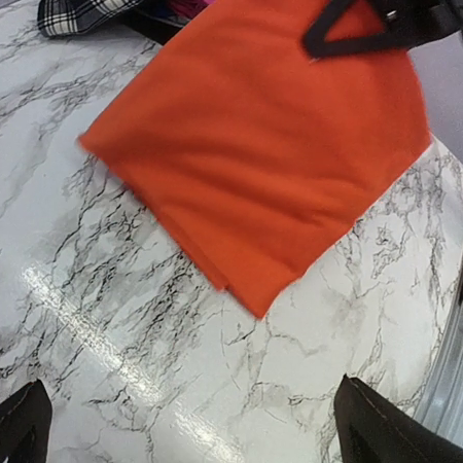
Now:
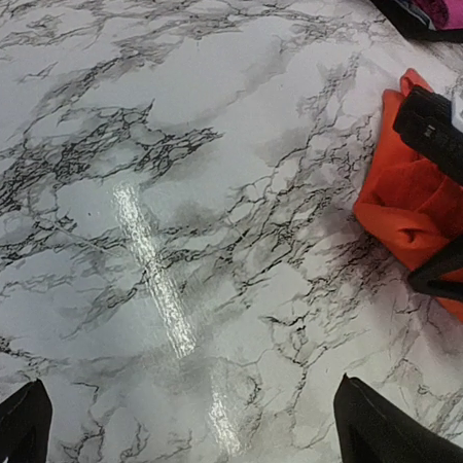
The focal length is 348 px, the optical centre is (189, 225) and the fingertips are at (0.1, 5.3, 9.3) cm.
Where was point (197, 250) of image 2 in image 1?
[8, 366]
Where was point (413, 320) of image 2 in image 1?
[252, 343]
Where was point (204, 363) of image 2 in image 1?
[52, 458]
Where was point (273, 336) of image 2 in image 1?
[102, 416]
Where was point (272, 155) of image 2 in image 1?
[47, 252]
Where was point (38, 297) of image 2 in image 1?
out of view
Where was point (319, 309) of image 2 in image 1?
[137, 376]
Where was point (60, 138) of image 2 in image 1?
out of view
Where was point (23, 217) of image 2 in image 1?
out of view
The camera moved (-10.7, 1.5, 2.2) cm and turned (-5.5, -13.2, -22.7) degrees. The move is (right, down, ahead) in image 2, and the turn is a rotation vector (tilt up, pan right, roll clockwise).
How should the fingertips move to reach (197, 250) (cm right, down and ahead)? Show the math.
Match in image 1: (8, 366)
Lens distortion: too large to triangulate
Estimated depth ≈ 22.4 cm
Right of the camera = (x - centre x) · depth / focal length = (197 - 189) · 22.4 / 348 = 0.5 cm
Down from the camera = (y - centre y) · depth / focal length = (250 - 225) · 22.4 / 348 = 1.6 cm
Offset = (right, down, depth) - fingertips = (0.5, 1.6, 22.4) - (0.1, 5.3, 9.3) = (0.4, -3.7, 13.1) cm
If I closed now, would that point be between the fingertips? no
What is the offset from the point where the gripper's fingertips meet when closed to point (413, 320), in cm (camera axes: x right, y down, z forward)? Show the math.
Match in image 1: (252, 343)
Lens distortion: too large to triangulate
Estimated depth ≈ 23.2 cm
Right of the camera ≈ 17.9 cm
Down from the camera ≈ 7.6 cm
Offset = (right, down, depth) - fingertips = (17.9, 7.6, 23.2) - (0.1, 5.3, 9.3) = (17.8, 2.3, 13.9) cm
If I closed now, would that point be between the fingertips? no
